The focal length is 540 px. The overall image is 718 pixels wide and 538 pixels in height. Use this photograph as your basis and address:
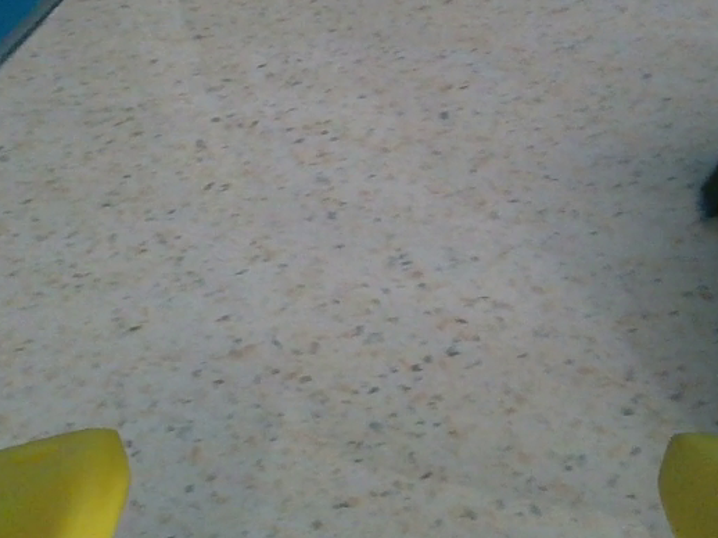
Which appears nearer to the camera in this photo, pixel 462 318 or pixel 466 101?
pixel 462 318

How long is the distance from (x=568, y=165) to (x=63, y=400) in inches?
7.67

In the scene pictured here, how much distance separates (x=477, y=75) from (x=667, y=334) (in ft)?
0.46

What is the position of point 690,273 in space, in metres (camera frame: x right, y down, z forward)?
(0.112, 0.002, 0.175)

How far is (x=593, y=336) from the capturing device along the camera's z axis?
0.545 feet

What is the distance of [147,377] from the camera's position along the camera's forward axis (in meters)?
0.17

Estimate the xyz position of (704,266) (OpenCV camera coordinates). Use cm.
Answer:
(11.8, -0.1, 17.7)

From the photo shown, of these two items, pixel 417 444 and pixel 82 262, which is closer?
pixel 417 444

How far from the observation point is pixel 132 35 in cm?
28.1

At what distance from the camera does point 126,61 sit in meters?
0.27

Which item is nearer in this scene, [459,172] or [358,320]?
[358,320]

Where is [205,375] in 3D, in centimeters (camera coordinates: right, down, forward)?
(-4.7, 3.3, 17.0)

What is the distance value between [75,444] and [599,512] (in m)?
0.12

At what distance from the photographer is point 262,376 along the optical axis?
16.8 cm

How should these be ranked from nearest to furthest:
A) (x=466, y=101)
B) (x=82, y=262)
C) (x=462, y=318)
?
1. (x=462, y=318)
2. (x=82, y=262)
3. (x=466, y=101)

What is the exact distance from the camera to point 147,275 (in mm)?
194

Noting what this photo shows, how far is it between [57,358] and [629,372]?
18.0 centimetres

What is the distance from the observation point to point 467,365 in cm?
16.4

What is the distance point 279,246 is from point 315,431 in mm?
70

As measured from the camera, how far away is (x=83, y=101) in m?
0.25

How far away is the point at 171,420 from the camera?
163 mm

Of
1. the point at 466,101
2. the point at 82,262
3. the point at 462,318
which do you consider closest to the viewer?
the point at 462,318

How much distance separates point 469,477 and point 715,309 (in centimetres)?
9.8
